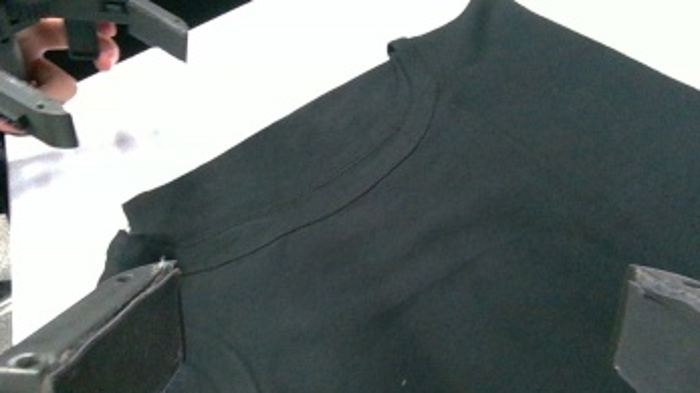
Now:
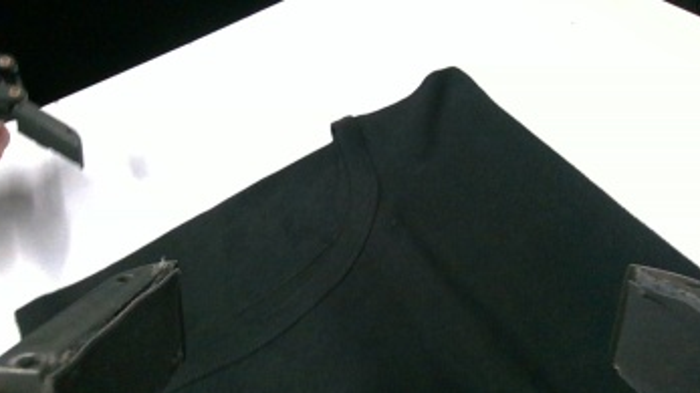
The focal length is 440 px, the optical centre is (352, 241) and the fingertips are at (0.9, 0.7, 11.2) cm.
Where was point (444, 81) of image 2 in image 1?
[487, 2]
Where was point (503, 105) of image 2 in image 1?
[542, 16]
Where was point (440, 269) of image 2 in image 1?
[499, 135]
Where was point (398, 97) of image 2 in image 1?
[446, 21]
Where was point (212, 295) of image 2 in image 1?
[295, 176]
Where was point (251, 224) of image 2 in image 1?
[322, 125]
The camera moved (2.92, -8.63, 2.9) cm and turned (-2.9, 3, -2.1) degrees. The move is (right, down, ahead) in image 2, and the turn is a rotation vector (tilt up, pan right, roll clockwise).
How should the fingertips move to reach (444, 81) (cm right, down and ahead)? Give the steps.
Same point in image 1: (487, 2)
Lens distortion: small
With the camera's turn undone = (487, 2) rotated by (2.9, -3, 2.1) degrees = (475, -19)
Disparity in y = -19 - 81 = -100 px
Pixels from centre = -19 - 241 = -260 px
Depth = (focal length × move down - pixels from centre × move ahead) / disparity = (440 × (-8.63) - (-260) × 2.9) / (-100) = (-3797.2 - (-754)) / (-100) = -3043.2 / (-100) = 30.4 cm
Right of the camera = (x - centre x) × depth / focal length = (444 - 352) × 30.4 / 440 = 6.4 cm
Down from the camera = (y - centre y) × depth / focal length = (81 - 241) × 30.4 / 440 = -11.1 cm
Offset = (right, down, depth) - fingertips = (6.4, -11.1, 30.4) - (0.9, 0.7, 11.2) = (5.5, -11.8, 19.2) cm
Would the fingertips close on that exact spot? no
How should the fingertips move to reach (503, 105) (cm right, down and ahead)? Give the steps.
Same point in image 1: (542, 16)
Lens distortion: small
With the camera's turn undone = (542, 16) rotated by (2.9, -3, 2.1) degrees = (528, -1)
Disparity in y = -1 - 105 = -106 px
Pixels from centre = -1 - 241 = -242 px
Depth = (focal length × move down - pixels from centre × move ahead) / disparity = (440 × (-8.63) - (-242) × 2.9) / (-106) = (-3797.2 - (-701.8)) / (-106) = -3095.4 / (-106) = 29.2 cm
Right of the camera = (x - centre x) × depth / focal length = (503 - 352) × 29.2 / 440 = 10.0 cm
Down from the camera = (y - centre y) × depth / focal length = (105 - 241) × 29.2 / 440 = -9.0 cm
Offset = (right, down, depth) - fingertips = (10.0, -9.0, 29.2) - (0.9, 0.7, 11.2) = (9.1, -9.7, 18.0) cm
Would the fingertips close on that exact spot? no
